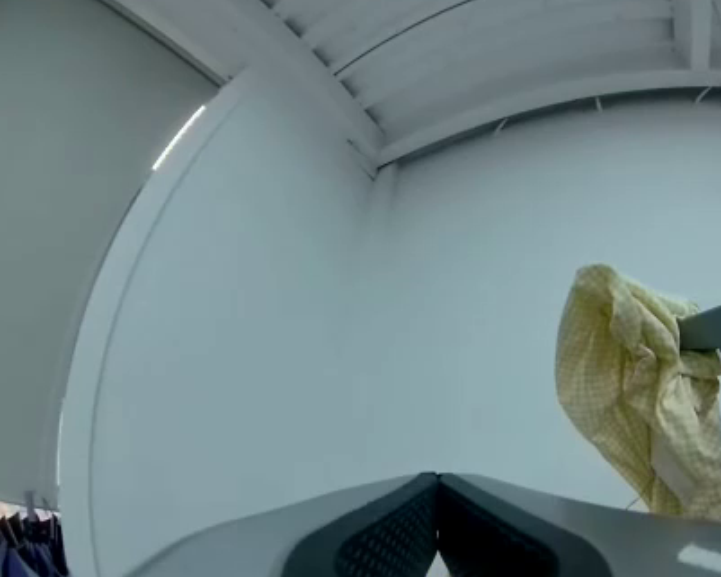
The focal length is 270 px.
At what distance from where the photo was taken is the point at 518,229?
1.031 meters

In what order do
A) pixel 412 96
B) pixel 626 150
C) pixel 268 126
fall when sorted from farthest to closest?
pixel 412 96 → pixel 268 126 → pixel 626 150

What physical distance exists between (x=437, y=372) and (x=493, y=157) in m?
1.199

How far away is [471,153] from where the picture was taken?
146.7 centimetres

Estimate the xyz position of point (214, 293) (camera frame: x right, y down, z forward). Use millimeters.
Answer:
(-544, 6, 1019)

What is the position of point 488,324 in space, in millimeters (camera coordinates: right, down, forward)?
(476, 126, 938)

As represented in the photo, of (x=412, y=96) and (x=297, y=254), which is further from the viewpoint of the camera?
(x=412, y=96)

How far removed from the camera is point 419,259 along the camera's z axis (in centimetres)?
133.7

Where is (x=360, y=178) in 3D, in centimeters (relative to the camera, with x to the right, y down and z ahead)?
(-1.8, -69.7, 174.9)

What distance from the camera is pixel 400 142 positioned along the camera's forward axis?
1668mm

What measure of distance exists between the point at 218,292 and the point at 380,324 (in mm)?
712

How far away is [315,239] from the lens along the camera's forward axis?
1.414m

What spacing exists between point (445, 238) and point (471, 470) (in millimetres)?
1036

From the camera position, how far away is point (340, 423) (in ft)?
4.009

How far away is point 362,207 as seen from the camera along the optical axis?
171.7cm

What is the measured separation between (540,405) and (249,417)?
1.066m

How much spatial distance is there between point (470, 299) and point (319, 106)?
1.412 metres

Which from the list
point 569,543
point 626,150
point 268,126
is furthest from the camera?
point 268,126

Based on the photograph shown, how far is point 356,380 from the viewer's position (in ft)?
4.163

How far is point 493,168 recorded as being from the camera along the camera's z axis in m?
1.301

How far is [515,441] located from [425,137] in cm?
169.4

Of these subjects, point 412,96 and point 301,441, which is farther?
point 412,96

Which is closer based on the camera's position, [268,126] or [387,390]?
[387,390]
